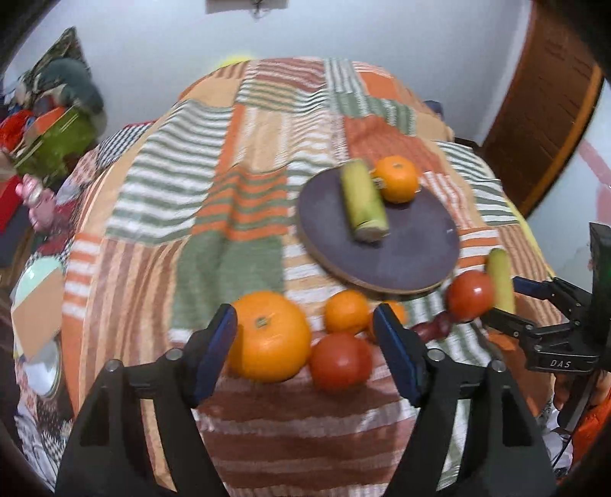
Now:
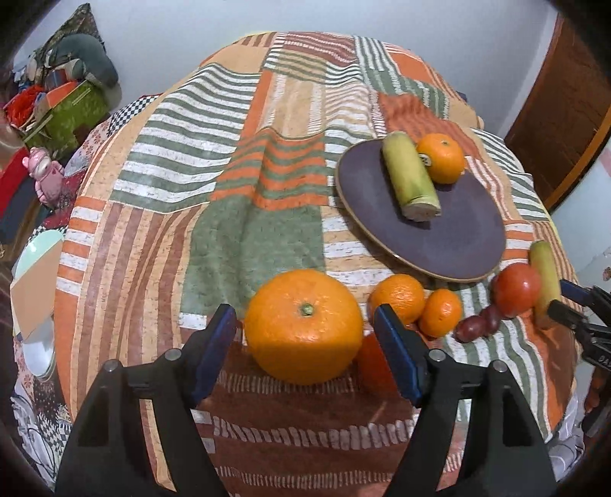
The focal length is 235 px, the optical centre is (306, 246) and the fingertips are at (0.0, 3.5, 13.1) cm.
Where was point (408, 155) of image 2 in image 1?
[361, 182]
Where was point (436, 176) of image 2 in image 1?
[390, 197]
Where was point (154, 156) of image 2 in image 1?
[141, 195]
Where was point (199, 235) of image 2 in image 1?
[182, 266]
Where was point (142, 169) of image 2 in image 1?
[131, 207]
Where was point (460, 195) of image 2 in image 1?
[415, 212]
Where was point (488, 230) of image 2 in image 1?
[442, 243]
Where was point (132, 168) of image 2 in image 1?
[123, 206]
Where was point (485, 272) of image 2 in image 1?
[435, 282]
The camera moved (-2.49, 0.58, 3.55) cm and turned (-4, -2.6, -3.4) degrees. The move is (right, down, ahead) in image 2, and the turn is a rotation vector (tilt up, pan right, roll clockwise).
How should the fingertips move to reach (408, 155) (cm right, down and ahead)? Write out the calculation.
In image 1: (361, 182)
Lens distortion: too large to triangulate
Depth ~ 20.4 cm
Right of the camera ~ 10.1 cm
Down from the camera ~ -9.0 cm
Offset = (right, down, depth) - fingertips = (10.1, -9.0, 20.4) - (0.0, 3.5, 13.1) = (10.1, -12.5, 7.3) cm
Between the fingers? no
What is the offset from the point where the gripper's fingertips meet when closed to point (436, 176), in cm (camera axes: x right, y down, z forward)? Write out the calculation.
In image 1: (390, 197)
Lens distortion: too large to triangulate
Depth ~ 21.9 cm
Right of the camera ~ 14.1 cm
Down from the camera ~ -7.6 cm
Offset = (right, down, depth) - fingertips = (14.1, -7.6, 21.9) - (0.0, 3.5, 13.1) = (14.1, -11.1, 8.8) cm
Between the fingers? no
